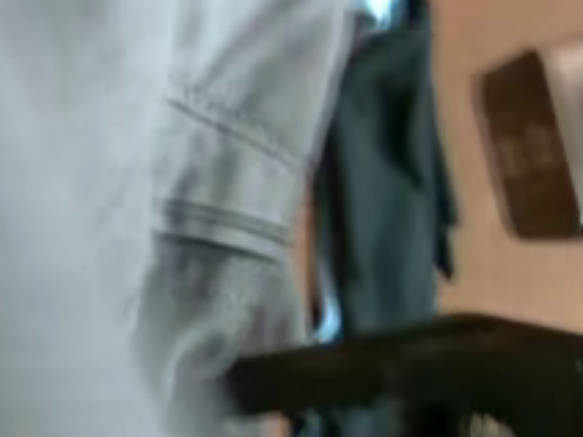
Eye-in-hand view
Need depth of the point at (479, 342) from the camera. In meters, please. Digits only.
0.176
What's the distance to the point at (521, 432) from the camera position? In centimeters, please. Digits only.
17.3
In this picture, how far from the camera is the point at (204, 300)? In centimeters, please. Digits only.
17.9
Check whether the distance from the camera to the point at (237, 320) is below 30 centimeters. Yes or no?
yes
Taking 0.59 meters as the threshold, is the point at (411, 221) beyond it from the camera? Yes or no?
no
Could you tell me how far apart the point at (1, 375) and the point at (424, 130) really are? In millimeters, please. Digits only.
410
